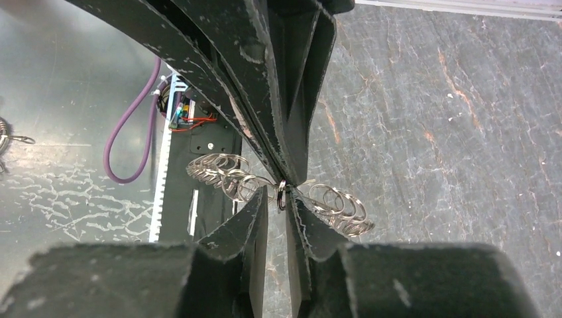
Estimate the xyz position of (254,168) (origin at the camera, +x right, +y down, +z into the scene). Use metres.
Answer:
(-0.041, 0.014, 0.478)

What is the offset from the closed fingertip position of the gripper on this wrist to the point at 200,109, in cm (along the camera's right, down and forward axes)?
(-13.1, -10.1, 33.1)

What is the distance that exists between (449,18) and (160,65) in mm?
567

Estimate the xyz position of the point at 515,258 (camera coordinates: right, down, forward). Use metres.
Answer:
(0.398, 0.165, 0.478)

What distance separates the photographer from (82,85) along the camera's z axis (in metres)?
0.484

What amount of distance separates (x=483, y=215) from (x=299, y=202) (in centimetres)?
51.0

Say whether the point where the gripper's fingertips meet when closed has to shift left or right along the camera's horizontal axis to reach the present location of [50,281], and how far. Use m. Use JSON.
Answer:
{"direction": "left", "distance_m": 0.024}

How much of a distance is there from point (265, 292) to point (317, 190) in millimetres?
179

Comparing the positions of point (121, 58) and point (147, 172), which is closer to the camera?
point (147, 172)

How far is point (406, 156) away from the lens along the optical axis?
19.75 inches

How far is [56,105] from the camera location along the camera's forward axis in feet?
1.553

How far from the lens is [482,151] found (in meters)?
0.514

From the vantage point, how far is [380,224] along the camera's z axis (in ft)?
1.552

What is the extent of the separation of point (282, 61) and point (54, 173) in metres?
0.493

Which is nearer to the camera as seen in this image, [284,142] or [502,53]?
[284,142]

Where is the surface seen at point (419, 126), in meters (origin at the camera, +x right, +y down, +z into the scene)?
(0.253, -0.060, 0.515)

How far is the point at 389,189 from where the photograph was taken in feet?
1.598

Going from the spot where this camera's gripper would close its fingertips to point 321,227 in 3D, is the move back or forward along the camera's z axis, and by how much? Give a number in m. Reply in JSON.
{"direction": "back", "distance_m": 0.058}

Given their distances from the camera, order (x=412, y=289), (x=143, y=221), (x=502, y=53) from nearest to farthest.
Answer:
(x=412, y=289), (x=143, y=221), (x=502, y=53)

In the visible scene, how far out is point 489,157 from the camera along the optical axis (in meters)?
0.512

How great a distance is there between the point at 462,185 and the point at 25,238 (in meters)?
0.711

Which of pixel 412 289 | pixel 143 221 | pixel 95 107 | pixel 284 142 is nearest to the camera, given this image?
pixel 412 289

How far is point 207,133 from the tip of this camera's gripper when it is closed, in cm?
35.1

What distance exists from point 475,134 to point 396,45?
0.723 feet

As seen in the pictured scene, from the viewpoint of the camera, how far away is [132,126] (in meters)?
0.476

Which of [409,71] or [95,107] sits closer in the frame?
[95,107]

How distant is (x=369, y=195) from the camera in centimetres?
48.2
